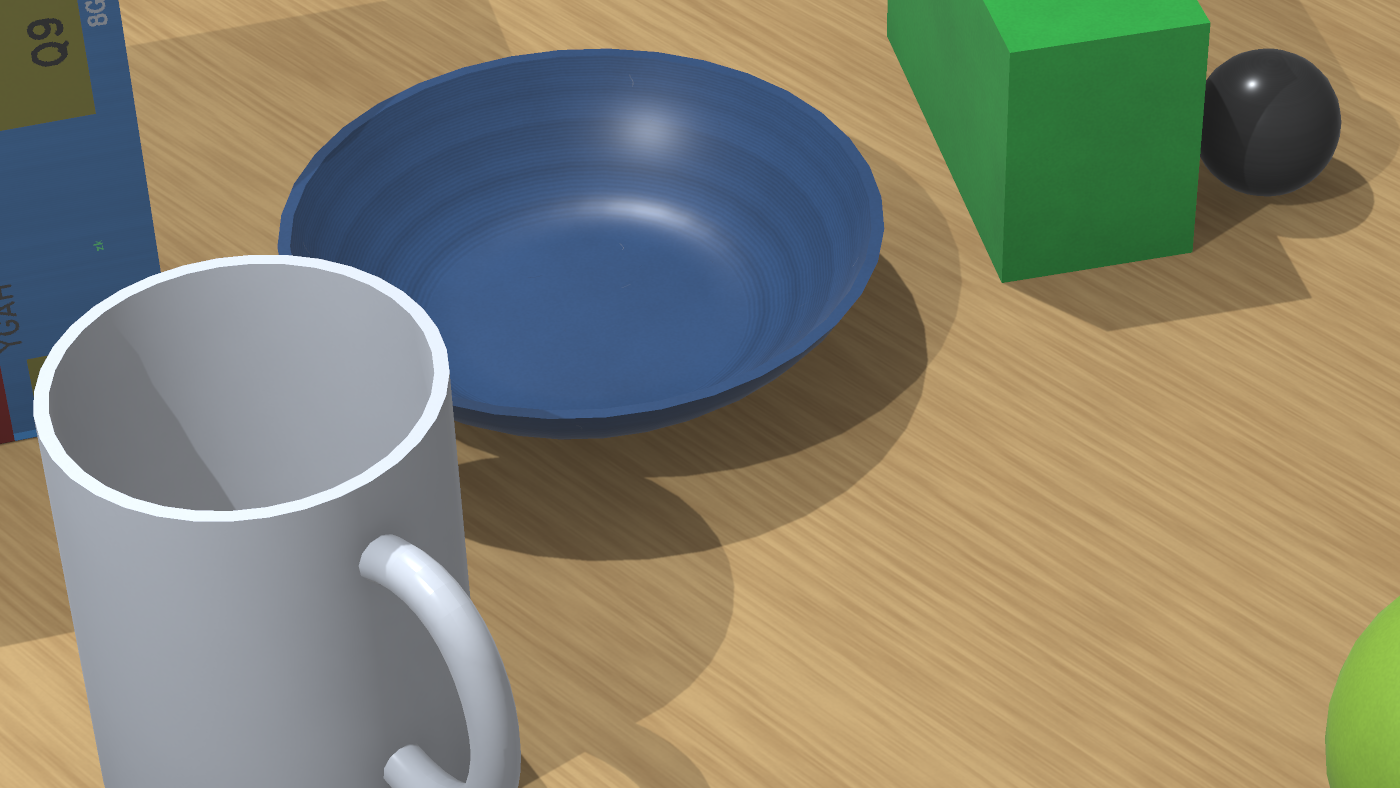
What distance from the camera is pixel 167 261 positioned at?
0.905 meters

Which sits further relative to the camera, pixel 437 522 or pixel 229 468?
pixel 229 468

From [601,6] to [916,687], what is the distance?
0.275 metres

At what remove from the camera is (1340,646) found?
790mm

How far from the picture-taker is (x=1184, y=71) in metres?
0.860

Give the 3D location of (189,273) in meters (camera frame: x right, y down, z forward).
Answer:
(-0.104, -0.025, 0.735)

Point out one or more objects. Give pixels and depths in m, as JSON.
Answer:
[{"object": "ball", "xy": [1268, 122], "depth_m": 0.888}, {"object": "mug", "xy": [280, 590], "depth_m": 0.690}]

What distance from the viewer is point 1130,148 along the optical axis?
0.872m

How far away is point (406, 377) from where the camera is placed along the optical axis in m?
0.738

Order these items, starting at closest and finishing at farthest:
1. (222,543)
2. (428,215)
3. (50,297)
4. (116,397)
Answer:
(222,543) → (116,397) → (50,297) → (428,215)

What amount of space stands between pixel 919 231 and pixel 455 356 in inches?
4.90

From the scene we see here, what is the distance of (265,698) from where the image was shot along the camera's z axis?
2.321ft

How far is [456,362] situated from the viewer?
2.840ft

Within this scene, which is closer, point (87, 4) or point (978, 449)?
point (87, 4)

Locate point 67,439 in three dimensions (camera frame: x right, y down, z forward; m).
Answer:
(-0.127, 0.009, 0.724)

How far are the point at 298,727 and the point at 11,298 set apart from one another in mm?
163

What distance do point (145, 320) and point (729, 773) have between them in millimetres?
155

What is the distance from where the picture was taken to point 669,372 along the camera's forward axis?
861 mm
